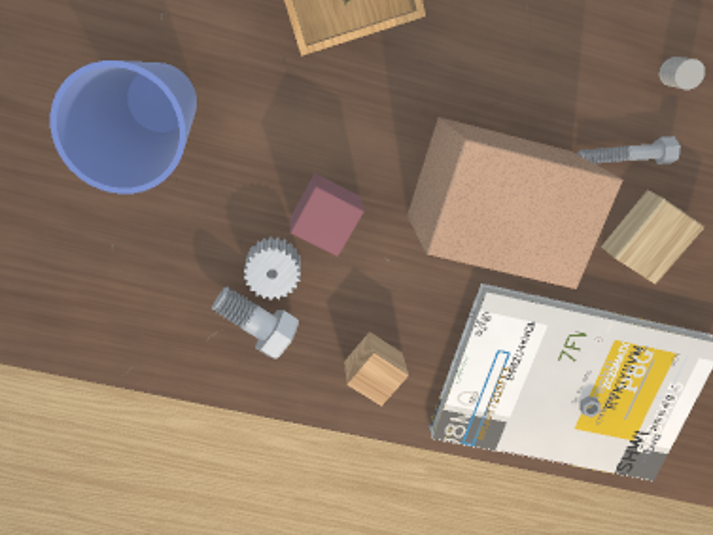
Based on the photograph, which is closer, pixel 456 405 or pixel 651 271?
pixel 651 271

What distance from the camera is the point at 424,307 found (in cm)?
47.5

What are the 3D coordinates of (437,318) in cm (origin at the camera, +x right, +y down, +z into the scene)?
(5.9, 3.7, 47.9)

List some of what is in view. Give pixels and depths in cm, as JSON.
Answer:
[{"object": "block", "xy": [326, 214], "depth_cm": 40.5}, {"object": "gear", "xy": [273, 267], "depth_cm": 43.0}, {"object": "bolt", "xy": [258, 322], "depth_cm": 44.2}, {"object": "cup", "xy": [123, 123], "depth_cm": 38.5}, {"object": "box", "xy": [509, 203], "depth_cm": 37.0}]

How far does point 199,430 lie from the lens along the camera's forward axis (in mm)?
1460

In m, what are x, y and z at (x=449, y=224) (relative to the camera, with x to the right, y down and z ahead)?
(0.053, -0.025, 0.372)

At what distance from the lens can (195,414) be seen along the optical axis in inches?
56.86

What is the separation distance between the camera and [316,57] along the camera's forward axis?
0.401m

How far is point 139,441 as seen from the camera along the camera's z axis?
1460 mm

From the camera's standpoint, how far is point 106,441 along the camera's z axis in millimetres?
1453

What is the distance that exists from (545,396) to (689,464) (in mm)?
155

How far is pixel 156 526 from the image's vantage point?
1.556 meters

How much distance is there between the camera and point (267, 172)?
427mm

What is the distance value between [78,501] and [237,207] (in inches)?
53.34

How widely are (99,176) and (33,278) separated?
0.161 meters

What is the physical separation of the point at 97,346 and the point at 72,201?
11.1 cm
